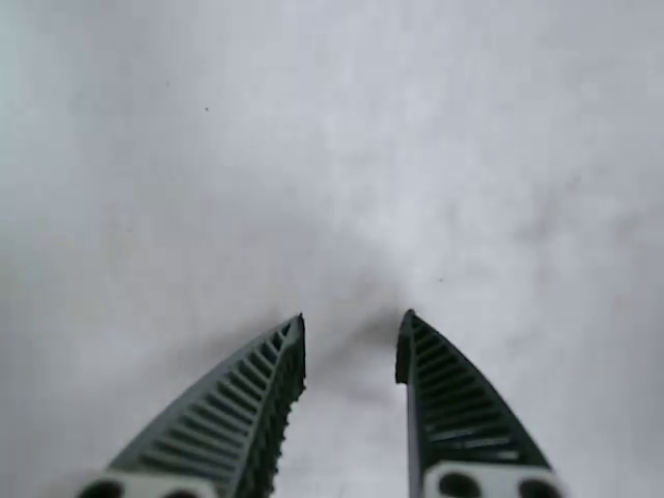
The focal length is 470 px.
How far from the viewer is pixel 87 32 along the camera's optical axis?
13.2 cm

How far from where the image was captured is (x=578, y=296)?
0.125 metres

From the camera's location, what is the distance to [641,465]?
0.124 m

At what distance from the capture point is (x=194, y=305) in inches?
5.24

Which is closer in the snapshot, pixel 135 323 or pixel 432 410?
pixel 432 410

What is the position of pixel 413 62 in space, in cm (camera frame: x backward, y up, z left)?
(-12.5, 5.0, -2.2)

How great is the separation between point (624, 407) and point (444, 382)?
58mm

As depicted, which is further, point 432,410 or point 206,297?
point 206,297

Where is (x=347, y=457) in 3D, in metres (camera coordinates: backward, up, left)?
(-0.132, -0.058, -0.004)

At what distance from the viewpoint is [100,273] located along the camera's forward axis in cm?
13.5

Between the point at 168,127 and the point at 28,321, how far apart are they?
0.229ft

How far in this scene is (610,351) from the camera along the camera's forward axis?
4.89 inches

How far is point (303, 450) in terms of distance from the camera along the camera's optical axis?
0.132 metres

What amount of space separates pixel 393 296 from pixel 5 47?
132 mm

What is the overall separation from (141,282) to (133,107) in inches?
1.94

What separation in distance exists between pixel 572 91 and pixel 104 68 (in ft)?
0.417

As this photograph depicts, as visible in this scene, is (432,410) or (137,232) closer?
(432,410)

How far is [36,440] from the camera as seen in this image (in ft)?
0.453

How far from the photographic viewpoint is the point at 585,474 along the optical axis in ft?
0.412

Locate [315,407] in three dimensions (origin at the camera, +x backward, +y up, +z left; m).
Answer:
(-0.132, -0.044, 0.004)
